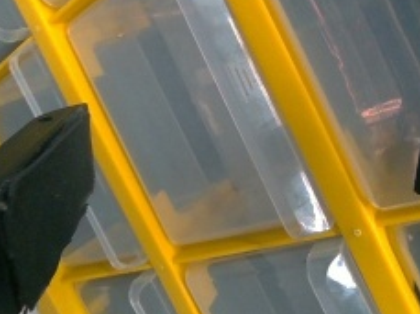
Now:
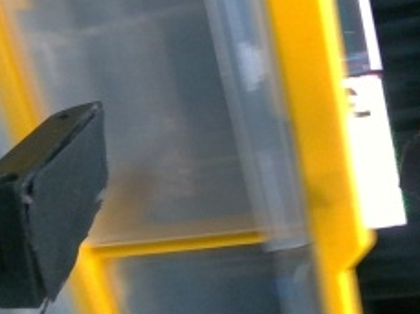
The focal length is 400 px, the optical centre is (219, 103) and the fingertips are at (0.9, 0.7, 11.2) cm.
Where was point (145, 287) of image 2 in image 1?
out of view
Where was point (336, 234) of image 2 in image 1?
out of view
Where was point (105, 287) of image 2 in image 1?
[398, 259]
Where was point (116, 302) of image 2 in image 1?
[410, 275]
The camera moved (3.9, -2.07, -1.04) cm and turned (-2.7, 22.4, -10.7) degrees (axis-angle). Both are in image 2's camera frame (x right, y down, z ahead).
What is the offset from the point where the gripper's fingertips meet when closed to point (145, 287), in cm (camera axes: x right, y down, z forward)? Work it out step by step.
Match in image 1: out of view, so can't triangulate
Depth ≈ 15.0 cm
Right of the camera = (x - centre x) * depth / focal length = (145 - 219) * 15.0 / 400 = -2.8 cm
Down from the camera = (y - centre y) * depth / focal length = (287 - 103) * 15.0 / 400 = 6.9 cm
From the fingertips = (right, down, depth) - fingertips = (-2.8, 6.9, 15.0) - (0.9, 0.7, 11.2) = (-3.7, 6.2, 3.8) cm
Between the fingers? no
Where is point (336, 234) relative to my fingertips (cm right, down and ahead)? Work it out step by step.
Match in image 1: out of view, so can't triangulate
Depth ≈ 12.0 cm
Right of the camera = (x - centre x) * depth / focal length = (336 - 219) * 12.0 / 400 = 3.5 cm
Down from the camera = (y - centre y) * depth / focal length = (234 - 103) * 12.0 / 400 = 3.9 cm
From the fingertips = (right, down, depth) - fingertips = (3.5, 3.9, 12.0) - (0.9, 0.7, 11.2) = (2.6, 3.2, 0.8) cm
Between the fingers? no
